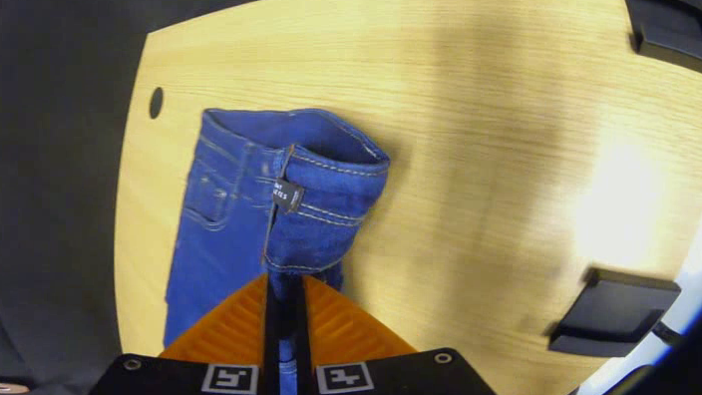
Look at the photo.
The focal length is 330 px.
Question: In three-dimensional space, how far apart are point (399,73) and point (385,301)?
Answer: 18.5 cm.

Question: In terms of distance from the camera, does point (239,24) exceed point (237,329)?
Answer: Yes.

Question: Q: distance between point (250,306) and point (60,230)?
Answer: 58.4 cm.

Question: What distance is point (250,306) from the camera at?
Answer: 11.6 cm.

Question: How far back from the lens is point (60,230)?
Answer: 41.5 cm.

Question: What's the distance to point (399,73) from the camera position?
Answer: 21.2 cm.

